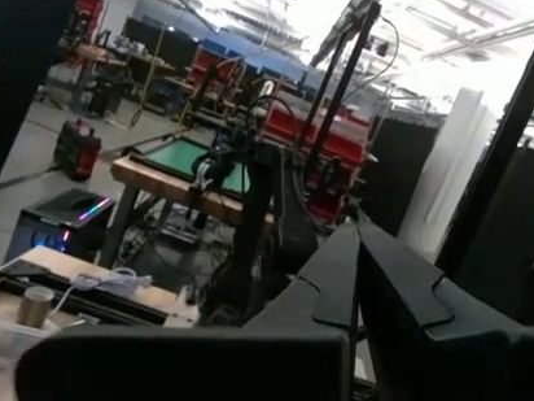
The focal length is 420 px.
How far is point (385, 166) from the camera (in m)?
5.049
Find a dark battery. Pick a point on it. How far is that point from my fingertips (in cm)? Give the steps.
Where the fingertips would meet: at (361, 244), depth ≈ 11.0 cm
Dark battery: at (79, 143), depth ≈ 377.0 cm
Ahead = object depth − fingertip depth = 377.0 − 11.0 = 366.0 cm
Right of the fingertips ≈ -220.7 cm
Down from the fingertips ≈ -26.9 cm
Total distance = √(ahead² + right² + down²) = √(366.0² + (-220.7)² + (-26.9)²) = 428.2 cm
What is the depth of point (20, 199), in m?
3.085
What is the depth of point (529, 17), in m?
4.092
